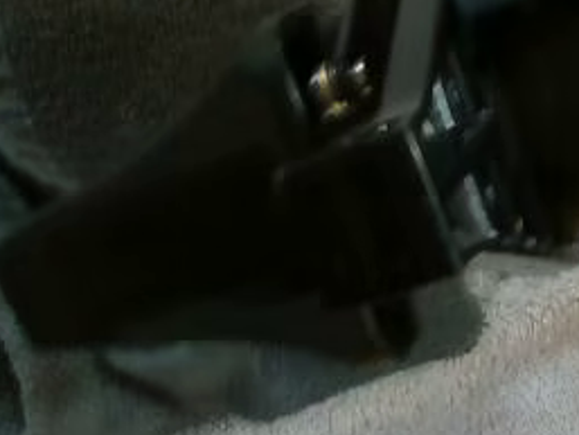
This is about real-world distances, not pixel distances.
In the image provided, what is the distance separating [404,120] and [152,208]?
1.90 inches

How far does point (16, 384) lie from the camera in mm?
303

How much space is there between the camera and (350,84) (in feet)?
0.663

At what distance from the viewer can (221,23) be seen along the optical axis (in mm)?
360

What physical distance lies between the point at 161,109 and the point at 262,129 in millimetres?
149

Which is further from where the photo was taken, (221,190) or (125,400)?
(125,400)

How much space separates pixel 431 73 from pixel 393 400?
0.198 metres

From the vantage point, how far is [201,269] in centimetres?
21.1

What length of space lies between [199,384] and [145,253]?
106mm

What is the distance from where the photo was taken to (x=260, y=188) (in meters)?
0.199

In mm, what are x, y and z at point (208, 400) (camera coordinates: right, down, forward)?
(-19, 43, 321)

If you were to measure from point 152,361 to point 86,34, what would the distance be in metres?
0.082

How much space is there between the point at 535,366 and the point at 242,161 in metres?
0.233

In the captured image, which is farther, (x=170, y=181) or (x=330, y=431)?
(x=330, y=431)

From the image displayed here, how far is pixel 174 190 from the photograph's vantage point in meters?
0.207

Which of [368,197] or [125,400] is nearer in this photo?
[368,197]

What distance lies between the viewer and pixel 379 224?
7.33 inches

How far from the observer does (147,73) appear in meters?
0.343

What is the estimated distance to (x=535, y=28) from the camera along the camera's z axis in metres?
0.200

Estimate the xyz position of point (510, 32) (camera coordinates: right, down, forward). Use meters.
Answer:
(0.032, -0.027, 0.202)

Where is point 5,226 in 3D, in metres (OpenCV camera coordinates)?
(-0.063, 0.002, 0.311)
